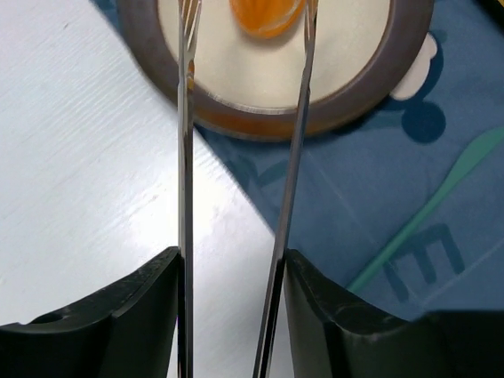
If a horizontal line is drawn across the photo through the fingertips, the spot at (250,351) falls below it.
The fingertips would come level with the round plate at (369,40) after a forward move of 183 mm.
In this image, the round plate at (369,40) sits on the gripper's right.
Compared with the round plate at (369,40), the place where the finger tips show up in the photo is lower.
